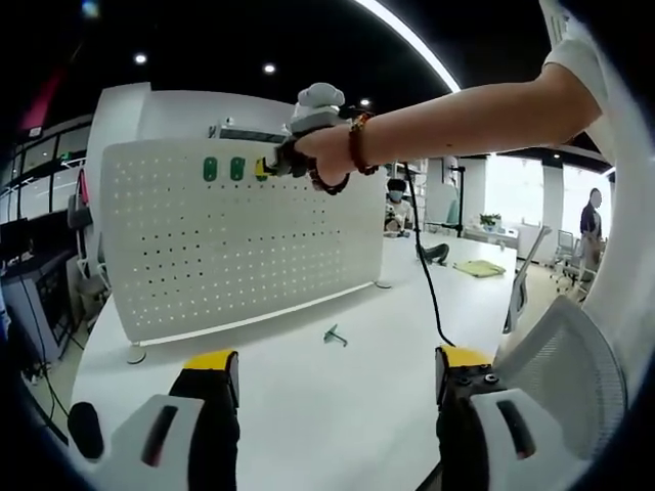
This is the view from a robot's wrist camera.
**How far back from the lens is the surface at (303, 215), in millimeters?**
467 mm

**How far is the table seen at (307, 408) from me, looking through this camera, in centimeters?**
23 cm

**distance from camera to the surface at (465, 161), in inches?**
185 in

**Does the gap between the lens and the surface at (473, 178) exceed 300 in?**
no

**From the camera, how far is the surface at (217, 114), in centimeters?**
210 cm

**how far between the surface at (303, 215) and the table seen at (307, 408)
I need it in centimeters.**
37 cm

